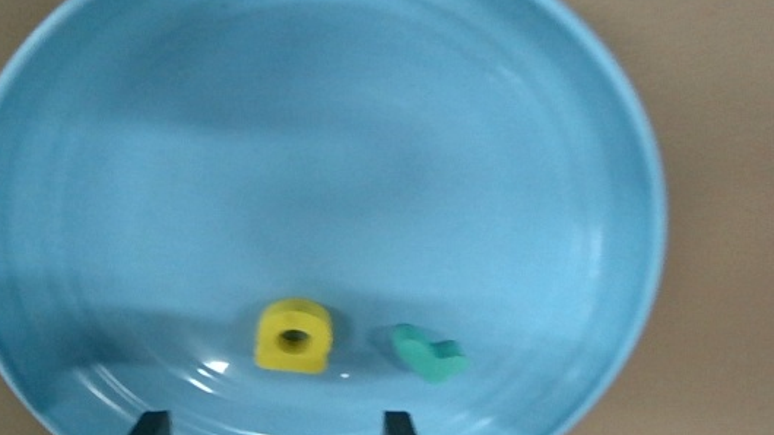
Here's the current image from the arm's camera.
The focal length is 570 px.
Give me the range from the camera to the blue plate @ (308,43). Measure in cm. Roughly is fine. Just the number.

15

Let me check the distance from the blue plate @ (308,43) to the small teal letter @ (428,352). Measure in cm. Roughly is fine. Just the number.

11

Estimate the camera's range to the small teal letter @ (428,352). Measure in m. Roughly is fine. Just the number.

0.19

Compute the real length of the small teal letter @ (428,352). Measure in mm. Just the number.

28

